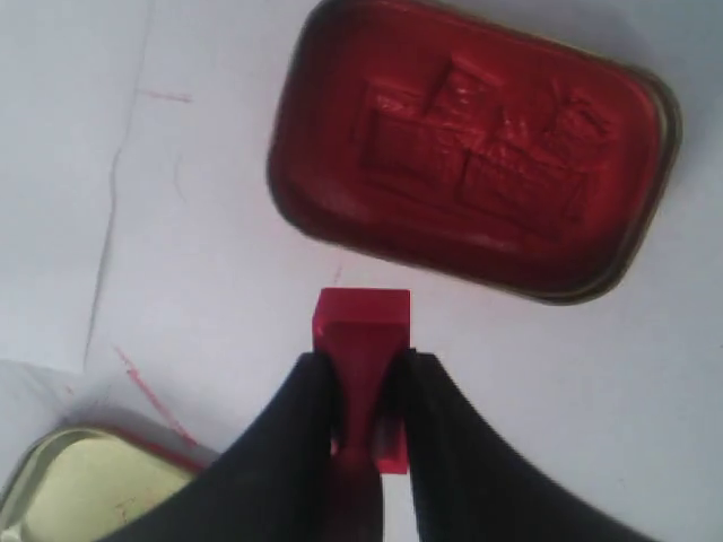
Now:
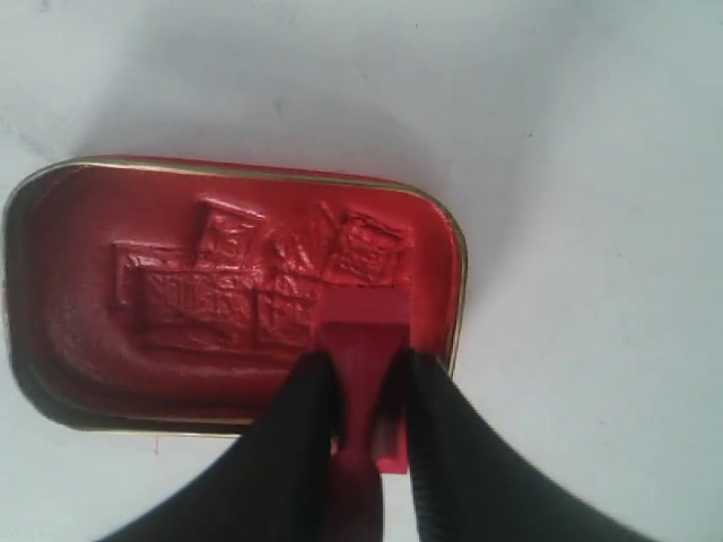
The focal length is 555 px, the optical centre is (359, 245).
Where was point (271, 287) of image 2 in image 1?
[484, 152]
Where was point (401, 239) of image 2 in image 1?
[607, 132]
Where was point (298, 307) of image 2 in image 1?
[501, 176]
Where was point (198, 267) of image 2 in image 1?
[426, 120]
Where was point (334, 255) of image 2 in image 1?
[547, 134]
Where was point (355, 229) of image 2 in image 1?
[570, 113]
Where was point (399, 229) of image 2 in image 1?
[608, 121]
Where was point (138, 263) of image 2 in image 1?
[378, 104]
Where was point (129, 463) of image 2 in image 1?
[310, 292]
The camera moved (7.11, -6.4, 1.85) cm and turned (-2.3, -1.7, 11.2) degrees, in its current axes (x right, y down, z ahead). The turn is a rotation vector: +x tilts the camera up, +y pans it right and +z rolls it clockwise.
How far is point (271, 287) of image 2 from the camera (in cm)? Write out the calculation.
Same point in image 1: (484, 152)
Lens distortion: small
With the camera's turn undone = (484, 152) rotated by (2.3, 1.7, -11.2) degrees = (479, 104)
Parallax in x = 479 - 271 = 208 px
Pixels from centre = 479 - 359 = 120 px
Depth = (focal length × move right - pixels from centre × move ahead) / parallax = (555 × 7.11 - 120 × 1.85) / 208 = (3946.05 - 222) / 208 = 3724.05 / 208 = 17.9 cm
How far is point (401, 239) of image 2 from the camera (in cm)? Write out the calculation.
Same point in image 1: (607, 132)
Lens distortion: small
With the camera's turn undone = (607, 132) rotated by (2.3, 1.7, -11.2) degrees = (600, 58)
Parallax in x = 600 - 401 = 199 px
Pixels from centre = 600 - 359 = 241 px
Depth = (focal length × move right - pixels from centre × move ahead) / parallax = (555 × 7.11 - 241 × 1.85) / 199 = (3946.05 - 445.85) / 199 = 3500.2 / 199 = 17.6 cm
